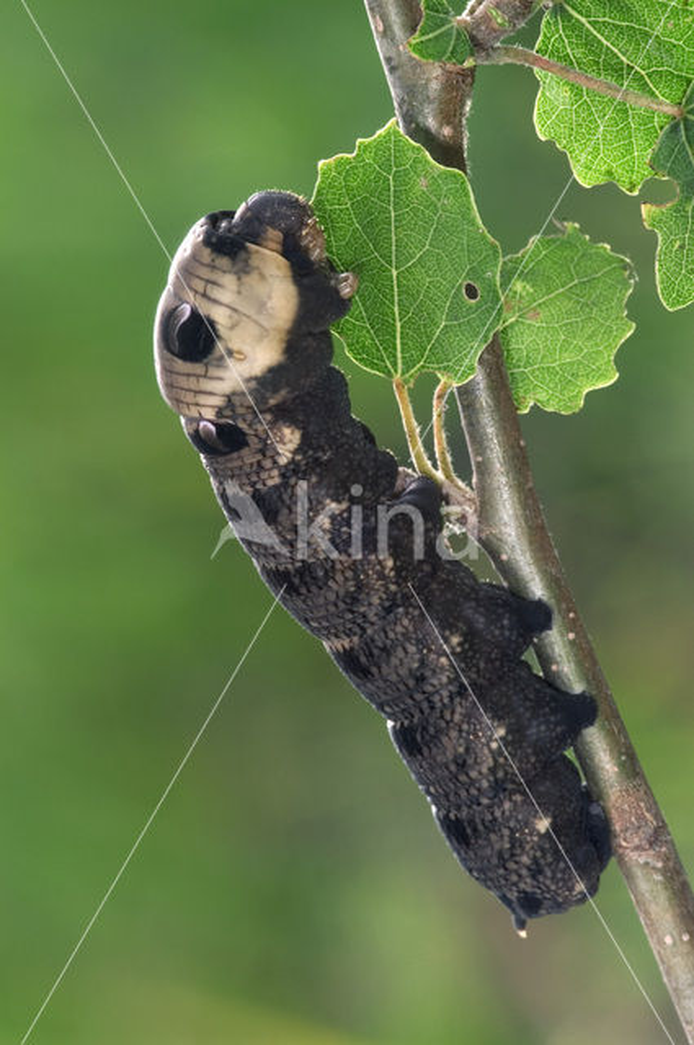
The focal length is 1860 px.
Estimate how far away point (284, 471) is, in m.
0.190
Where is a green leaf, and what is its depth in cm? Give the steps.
Location: (409, 258)
Opposite edges: (373, 137), (451, 379)
Span in the image = sqrt((451 - 373)^2 + (379 - 137)^2) = 254 px
Actual span: about 2.3 cm
Distance = focal length * actual span / span in the image = 1860 * 2.3 / 254 = 16.8 cm
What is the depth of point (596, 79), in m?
0.170
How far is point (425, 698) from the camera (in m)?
0.192
